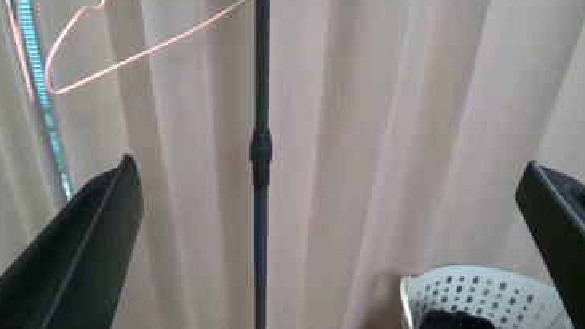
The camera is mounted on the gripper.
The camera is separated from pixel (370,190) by 1.086 metres.
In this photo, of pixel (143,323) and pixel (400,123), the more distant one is pixel (143,323).
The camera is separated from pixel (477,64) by 0.961 metres.
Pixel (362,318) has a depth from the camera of 1.373 metres.
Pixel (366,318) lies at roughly 1.386 metres from the camera.
